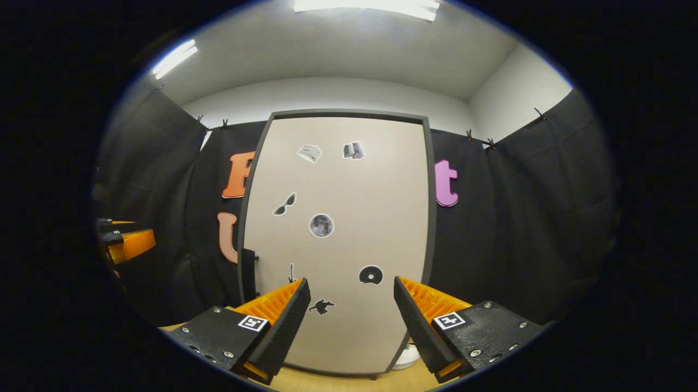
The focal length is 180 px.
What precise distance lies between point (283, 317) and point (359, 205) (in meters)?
0.260

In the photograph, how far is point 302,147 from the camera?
1.138 feet

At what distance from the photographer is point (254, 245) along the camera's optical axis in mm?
303

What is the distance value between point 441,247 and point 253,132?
128.7cm

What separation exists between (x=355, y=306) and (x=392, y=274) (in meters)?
0.103

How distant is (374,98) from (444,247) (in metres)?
1.603

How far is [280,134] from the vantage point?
353 mm

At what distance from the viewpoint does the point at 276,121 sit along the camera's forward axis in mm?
361

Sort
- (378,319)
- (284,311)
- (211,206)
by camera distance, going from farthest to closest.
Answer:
(211,206) > (378,319) > (284,311)

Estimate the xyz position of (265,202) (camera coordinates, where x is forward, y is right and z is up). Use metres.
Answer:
(0.319, -0.169, -0.004)

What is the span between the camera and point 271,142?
1.140ft

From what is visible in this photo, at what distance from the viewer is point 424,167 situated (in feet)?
1.097

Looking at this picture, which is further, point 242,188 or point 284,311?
point 242,188

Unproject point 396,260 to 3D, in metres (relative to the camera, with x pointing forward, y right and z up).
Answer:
(0.297, 0.085, -0.126)

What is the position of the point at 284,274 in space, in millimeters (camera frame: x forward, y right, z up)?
(293, -127, -162)

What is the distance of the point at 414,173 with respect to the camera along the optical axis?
333mm

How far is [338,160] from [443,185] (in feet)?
2.725

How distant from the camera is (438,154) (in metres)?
1.021

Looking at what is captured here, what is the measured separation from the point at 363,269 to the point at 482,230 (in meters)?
0.865

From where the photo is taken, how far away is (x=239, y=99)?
1253 mm

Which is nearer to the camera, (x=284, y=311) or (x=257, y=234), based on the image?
(x=284, y=311)

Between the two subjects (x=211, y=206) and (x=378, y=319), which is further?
(x=211, y=206)

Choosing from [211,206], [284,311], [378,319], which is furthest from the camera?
[211,206]
